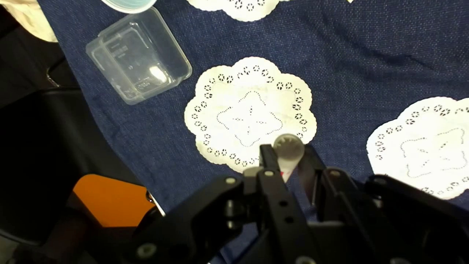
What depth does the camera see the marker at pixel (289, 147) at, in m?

The depth is 0.161 m.

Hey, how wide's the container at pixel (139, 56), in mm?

130 mm wide.

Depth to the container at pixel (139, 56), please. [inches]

16.5 in, roughly.

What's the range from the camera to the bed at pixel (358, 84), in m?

It's roughly 0.437 m from the lens.

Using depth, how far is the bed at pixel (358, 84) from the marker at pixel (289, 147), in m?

They're about 0.335 m apart.

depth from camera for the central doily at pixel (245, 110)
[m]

The depth is 0.500 m.

